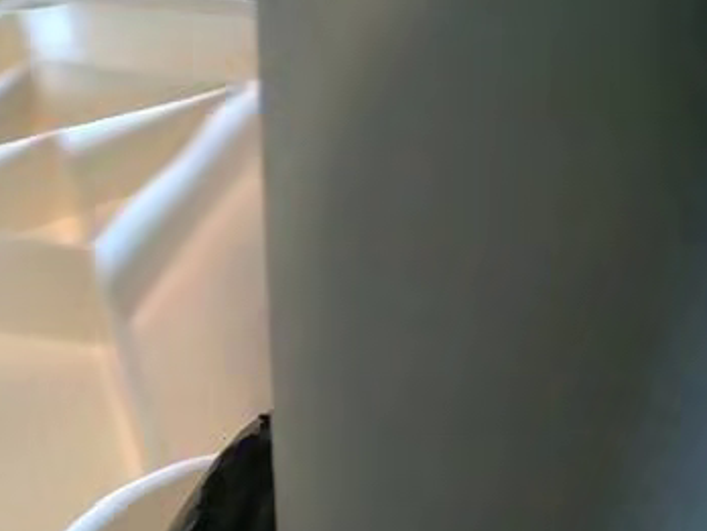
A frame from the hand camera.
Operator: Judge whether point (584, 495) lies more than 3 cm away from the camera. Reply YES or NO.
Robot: YES.
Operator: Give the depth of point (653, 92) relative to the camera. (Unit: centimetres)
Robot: Approximately 4.5 cm.
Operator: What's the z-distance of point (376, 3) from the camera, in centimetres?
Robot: Approximately 4.8 cm.
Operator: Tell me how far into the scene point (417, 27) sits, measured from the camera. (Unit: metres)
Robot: Approximately 0.048 m.
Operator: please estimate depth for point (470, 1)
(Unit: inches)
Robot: Approximately 1.9 in.
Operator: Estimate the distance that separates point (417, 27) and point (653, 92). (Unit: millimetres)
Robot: Approximately 14 mm.
